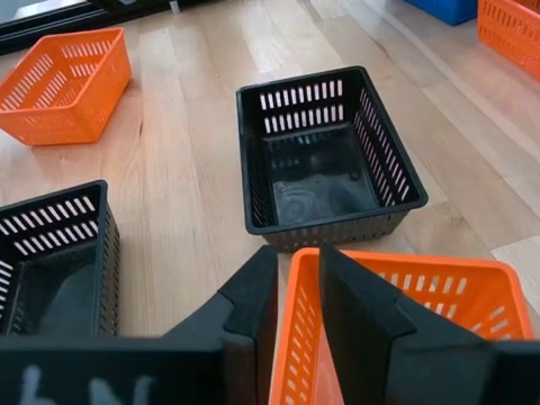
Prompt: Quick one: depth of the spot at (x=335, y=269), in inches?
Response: 3.5 inches

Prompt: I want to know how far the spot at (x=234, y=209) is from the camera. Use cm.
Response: 30.3 centimeters

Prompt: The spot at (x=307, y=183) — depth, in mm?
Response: 307 millimeters

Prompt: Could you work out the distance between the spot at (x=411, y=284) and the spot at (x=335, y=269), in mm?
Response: 132 millimeters

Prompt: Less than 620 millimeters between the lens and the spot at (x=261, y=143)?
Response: yes

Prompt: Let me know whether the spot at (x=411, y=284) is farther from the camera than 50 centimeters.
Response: no

